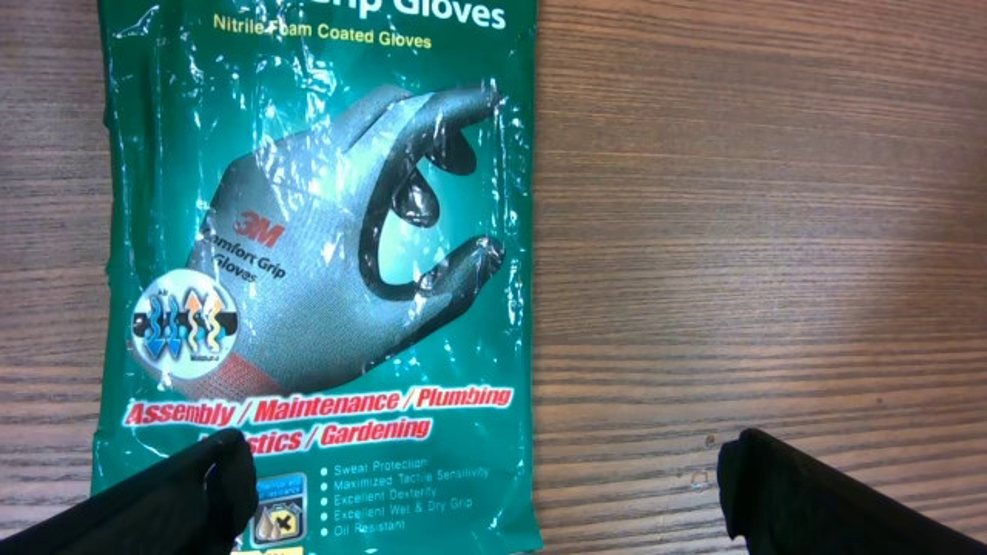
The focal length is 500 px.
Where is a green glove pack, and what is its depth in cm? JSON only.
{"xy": [320, 121], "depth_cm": 15.3}
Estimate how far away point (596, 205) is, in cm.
19.4
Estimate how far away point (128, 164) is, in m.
0.143
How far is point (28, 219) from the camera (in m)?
0.150
